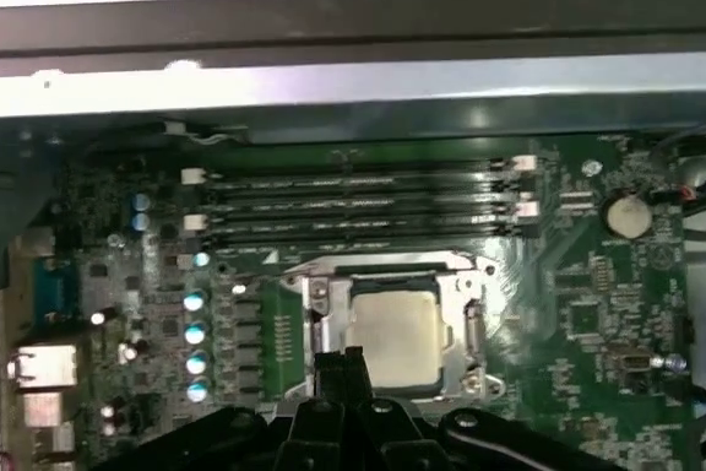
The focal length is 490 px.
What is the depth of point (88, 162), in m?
0.228
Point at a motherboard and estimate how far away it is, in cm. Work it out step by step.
Location: (503, 274)
Edges: (64, 302), (685, 302)
Apparent size = 685 − 64 = 621 px
Real size ≈ 29.5 cm
Distance from the camera = focal length × real size / apparent size = 490 × 29.5 / 621 = 23.3 cm
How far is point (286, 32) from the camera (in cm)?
8.1
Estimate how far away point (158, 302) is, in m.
0.228
